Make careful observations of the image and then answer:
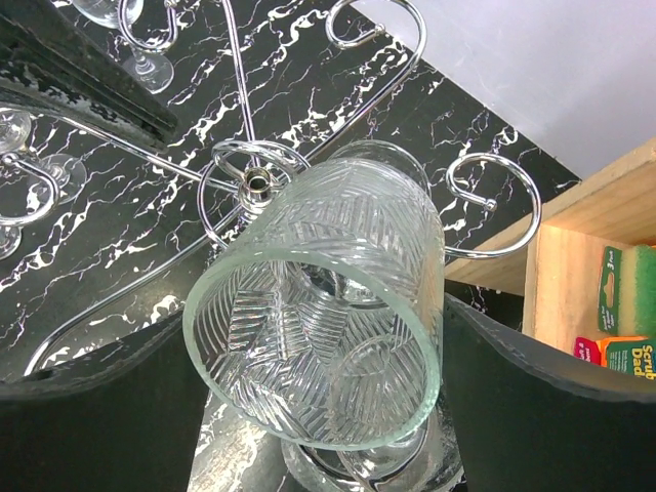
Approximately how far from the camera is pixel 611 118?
1.619 feet

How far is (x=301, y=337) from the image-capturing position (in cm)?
13.3

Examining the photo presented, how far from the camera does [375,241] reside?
96 mm

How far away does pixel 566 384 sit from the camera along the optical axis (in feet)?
0.216

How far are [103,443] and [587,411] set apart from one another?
8.0 cm

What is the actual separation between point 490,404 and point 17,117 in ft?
1.635

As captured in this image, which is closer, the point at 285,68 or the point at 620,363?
the point at 620,363

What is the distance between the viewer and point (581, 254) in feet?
1.034

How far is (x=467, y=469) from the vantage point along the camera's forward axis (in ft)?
0.360

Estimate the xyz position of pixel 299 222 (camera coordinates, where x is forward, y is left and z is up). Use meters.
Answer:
(0.098, 0.008, 0.007)

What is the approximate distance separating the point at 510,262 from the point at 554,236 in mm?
103

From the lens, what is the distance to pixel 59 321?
461 mm

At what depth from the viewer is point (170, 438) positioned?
3.93 inches

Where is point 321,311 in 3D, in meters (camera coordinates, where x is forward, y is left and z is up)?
(0.139, 0.004, -0.021)

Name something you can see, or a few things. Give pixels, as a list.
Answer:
- wine glass (328,309)

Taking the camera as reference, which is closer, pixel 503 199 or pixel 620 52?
pixel 620 52

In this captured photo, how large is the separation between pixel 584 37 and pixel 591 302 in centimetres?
32.2

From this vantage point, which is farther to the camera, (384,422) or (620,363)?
(620,363)
